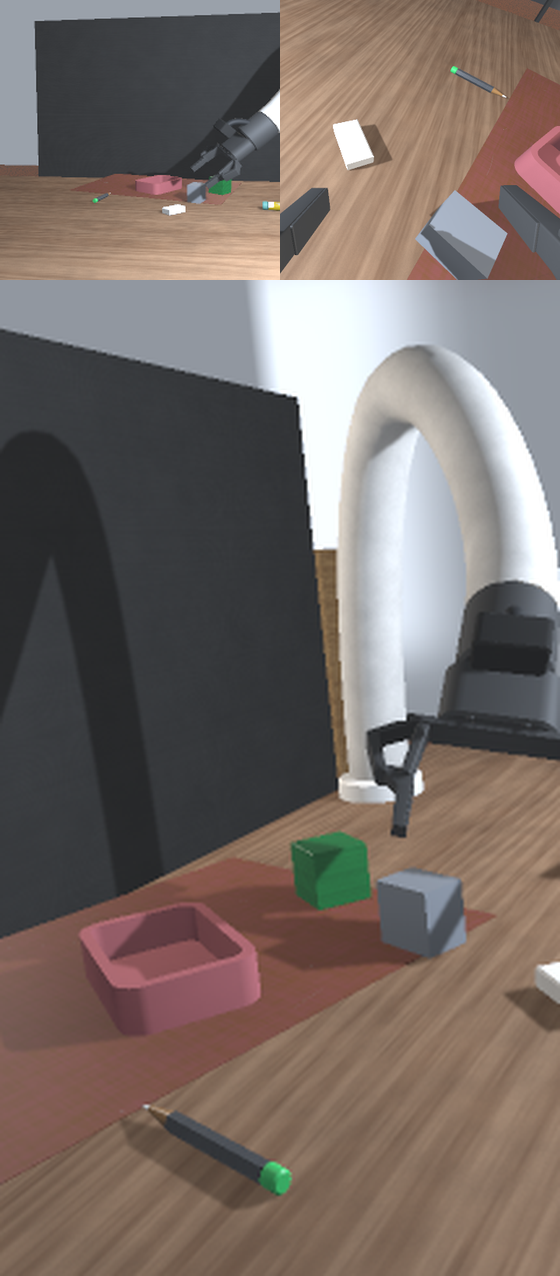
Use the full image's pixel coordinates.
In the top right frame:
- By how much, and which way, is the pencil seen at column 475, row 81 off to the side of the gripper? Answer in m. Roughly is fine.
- right by 0.09 m
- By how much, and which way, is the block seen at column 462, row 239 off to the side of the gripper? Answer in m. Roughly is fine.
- right by 0.03 m
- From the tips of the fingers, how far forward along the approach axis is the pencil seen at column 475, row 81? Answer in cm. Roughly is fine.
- 21 cm
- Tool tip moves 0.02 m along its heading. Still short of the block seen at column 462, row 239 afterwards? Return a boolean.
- false
